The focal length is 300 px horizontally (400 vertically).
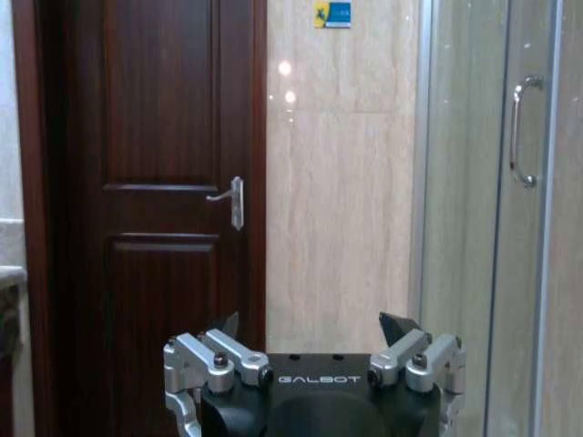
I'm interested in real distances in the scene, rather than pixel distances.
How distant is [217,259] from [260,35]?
2.009 ft

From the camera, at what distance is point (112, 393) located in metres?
1.145

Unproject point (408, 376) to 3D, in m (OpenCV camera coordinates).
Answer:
(0.050, 0.051, 0.129)

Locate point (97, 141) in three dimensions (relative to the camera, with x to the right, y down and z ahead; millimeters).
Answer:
(-729, -223, 1087)

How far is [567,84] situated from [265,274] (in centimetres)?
114.4

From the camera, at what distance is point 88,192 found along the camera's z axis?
43.07 inches

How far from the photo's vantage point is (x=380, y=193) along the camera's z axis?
101.8cm

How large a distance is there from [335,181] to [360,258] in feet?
0.713

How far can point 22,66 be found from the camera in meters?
0.959

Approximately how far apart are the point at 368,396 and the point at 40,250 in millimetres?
1249

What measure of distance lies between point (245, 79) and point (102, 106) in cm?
53.4

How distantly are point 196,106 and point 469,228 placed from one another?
37.02 inches

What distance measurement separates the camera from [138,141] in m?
1.091

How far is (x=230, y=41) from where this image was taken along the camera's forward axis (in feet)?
3.534

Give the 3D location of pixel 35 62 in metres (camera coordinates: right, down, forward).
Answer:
(-0.845, -0.390, 0.960)

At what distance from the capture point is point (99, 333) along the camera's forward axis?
1.126 m

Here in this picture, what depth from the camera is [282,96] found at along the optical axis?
0.995 m

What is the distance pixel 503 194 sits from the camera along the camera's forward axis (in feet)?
2.041
